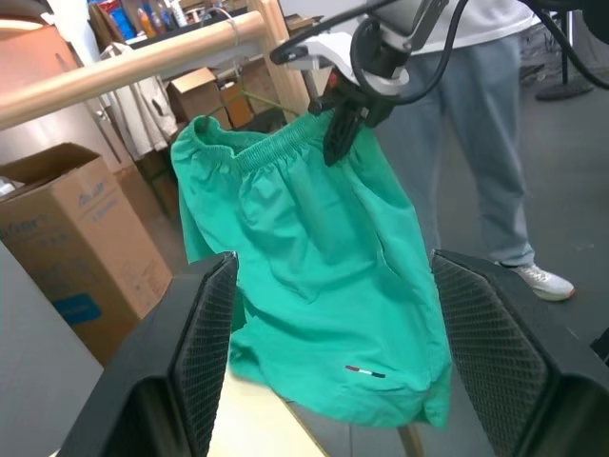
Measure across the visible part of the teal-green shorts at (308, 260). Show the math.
Actual size ~ 30.3 cm
Edges: (281, 129), (343, 421)
Apparent size = sqrt((343 - 281)**2 + (421 - 129)**2) = 299 px
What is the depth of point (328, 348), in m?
0.392
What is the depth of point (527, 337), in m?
0.065
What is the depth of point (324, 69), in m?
0.338
